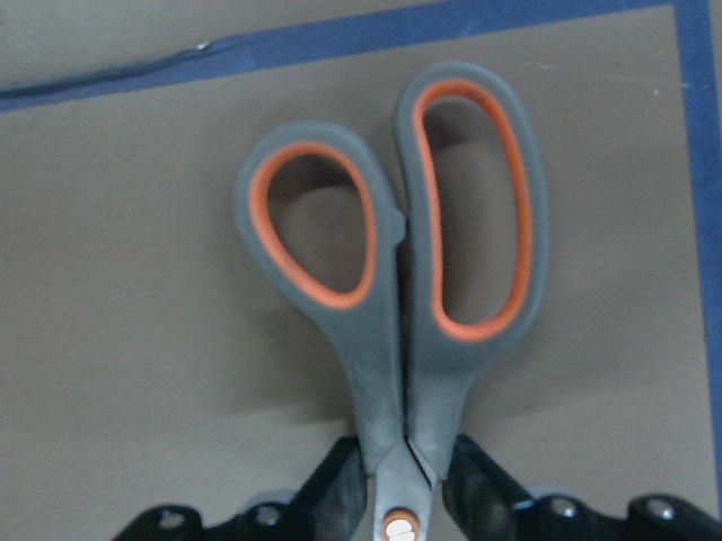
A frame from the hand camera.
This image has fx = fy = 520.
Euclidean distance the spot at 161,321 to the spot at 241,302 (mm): 23
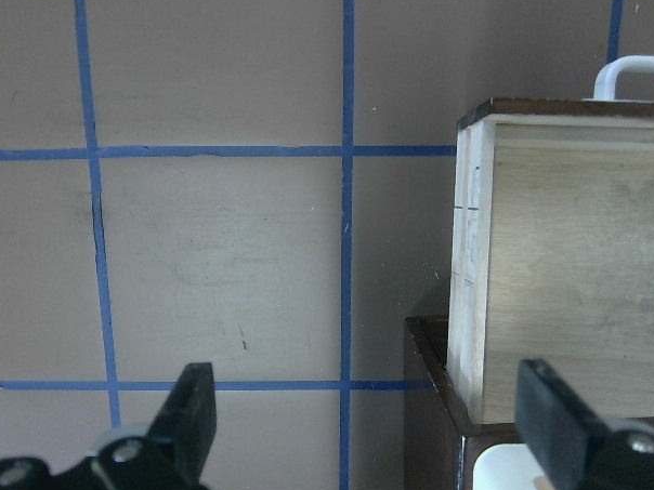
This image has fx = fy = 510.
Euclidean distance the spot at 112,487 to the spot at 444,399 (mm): 285
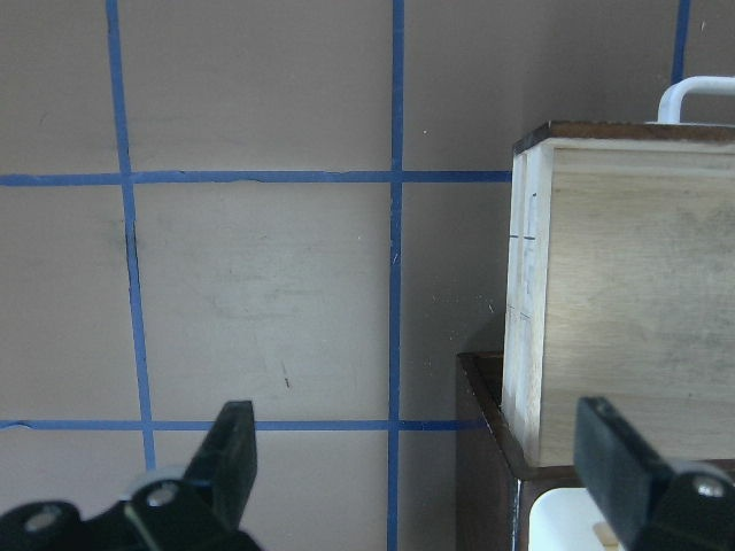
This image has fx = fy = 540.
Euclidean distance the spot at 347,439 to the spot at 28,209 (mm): 362
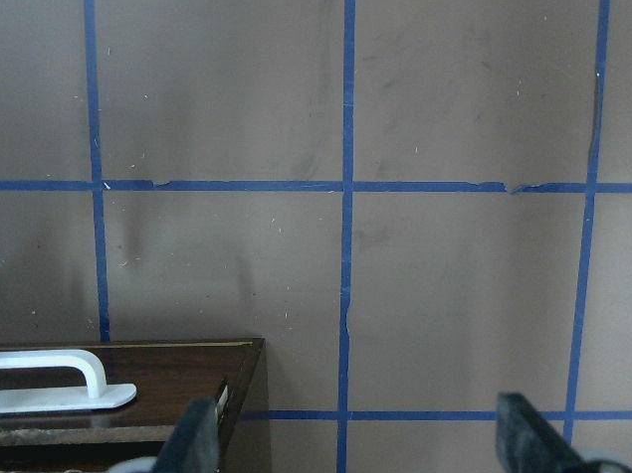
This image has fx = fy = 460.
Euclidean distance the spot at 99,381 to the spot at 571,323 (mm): 441
